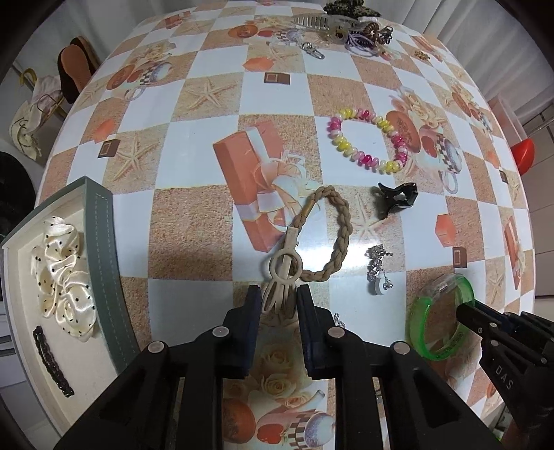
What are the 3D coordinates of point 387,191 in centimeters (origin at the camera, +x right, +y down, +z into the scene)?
(8.0, -3.3, 14.2)

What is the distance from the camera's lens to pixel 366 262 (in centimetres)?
14.2

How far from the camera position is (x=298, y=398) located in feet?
0.399

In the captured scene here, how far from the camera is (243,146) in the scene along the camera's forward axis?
15.2 cm

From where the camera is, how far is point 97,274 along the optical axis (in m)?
0.100

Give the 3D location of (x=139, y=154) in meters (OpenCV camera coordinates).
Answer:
(-0.120, -0.070, 0.145)

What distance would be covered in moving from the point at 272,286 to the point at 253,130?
0.119 metres

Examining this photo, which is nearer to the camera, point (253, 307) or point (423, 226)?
point (253, 307)

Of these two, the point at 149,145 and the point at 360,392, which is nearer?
the point at 360,392

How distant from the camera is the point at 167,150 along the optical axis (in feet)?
0.483

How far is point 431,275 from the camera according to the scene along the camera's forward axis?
14.4 cm

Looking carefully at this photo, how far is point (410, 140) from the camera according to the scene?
0.166 meters

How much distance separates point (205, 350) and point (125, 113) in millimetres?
232

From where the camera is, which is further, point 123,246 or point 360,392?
point 123,246

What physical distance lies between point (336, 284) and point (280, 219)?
0.058m

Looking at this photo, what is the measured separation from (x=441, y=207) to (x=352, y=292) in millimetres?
121

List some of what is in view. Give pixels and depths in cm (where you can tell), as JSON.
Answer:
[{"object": "black chain", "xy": [52, 361]}, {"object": "cream dotted scrunchie", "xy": [60, 273]}, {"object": "tan braided bracelet", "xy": [337, 232]}, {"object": "grey jewelry tray", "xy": [100, 249], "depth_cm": 11.1}, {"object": "pink-yellow bead bracelet", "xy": [367, 138]}, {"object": "silver charm chain", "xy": [377, 270]}]

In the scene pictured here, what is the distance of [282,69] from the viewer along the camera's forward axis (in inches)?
6.76
